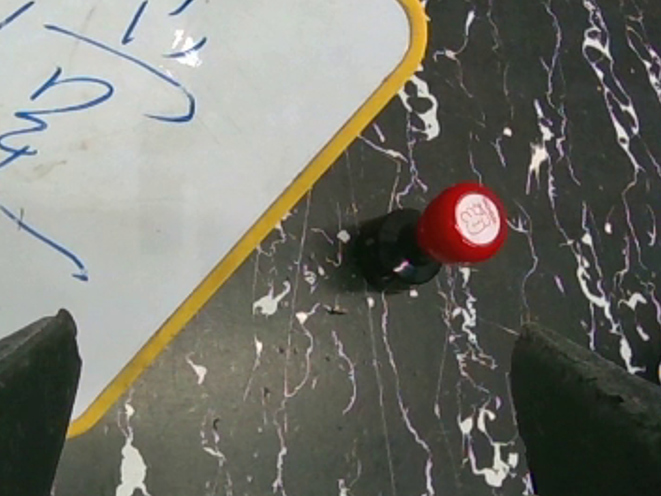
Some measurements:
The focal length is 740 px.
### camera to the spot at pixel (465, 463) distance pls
14.9 inches

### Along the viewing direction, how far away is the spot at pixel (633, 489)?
3.6 inches

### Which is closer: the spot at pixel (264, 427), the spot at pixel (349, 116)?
The spot at pixel (349, 116)

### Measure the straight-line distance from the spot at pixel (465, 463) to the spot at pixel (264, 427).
4.4 inches

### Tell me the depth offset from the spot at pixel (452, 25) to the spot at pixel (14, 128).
-7.8 inches

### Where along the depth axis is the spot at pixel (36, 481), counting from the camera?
5.0 inches

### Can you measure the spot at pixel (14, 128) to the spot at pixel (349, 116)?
4.5 inches

